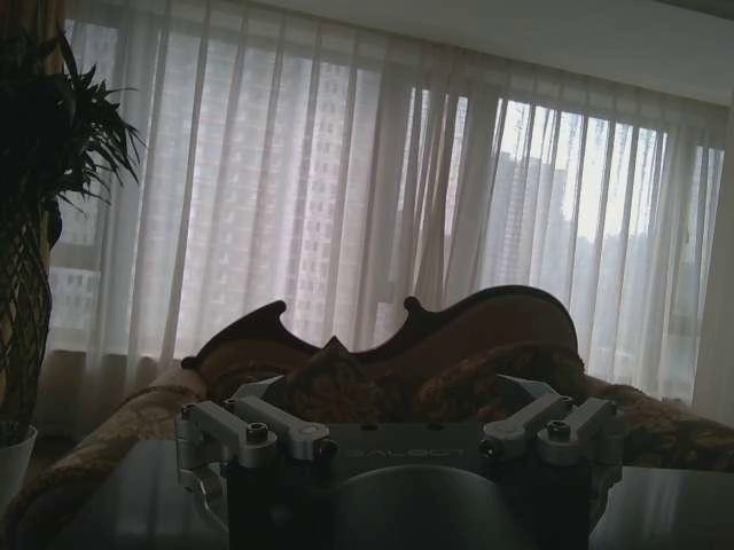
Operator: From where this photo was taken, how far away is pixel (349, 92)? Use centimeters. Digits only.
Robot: 240.4
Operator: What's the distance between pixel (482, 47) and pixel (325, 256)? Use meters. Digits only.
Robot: 1.332
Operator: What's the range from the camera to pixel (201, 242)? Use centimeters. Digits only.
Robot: 229.1
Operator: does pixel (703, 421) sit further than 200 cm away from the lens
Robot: no
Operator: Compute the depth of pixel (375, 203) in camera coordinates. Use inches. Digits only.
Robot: 96.5
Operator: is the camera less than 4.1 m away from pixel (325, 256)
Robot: yes
